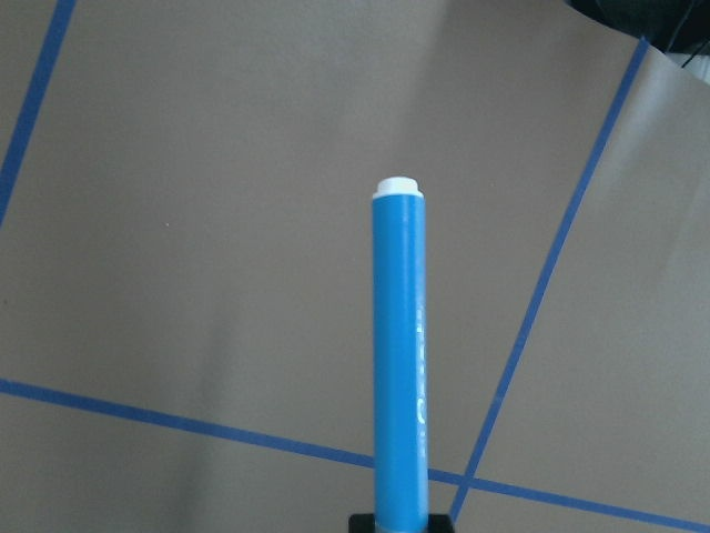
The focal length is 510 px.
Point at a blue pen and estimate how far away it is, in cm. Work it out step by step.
Pixel: (397, 200)
Edge pixels: (374, 355), (425, 354)
Size in the image = sqrt((425 - 374)^2 + (355 - 354)^2) = 51 px
Real size: about 1.4 cm
Distance from the camera = focal length * real size / size in the image = 510 * 1.4 / 51 = 14.0 cm
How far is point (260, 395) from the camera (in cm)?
38.9
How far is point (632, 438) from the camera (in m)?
0.486
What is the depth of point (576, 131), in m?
0.420
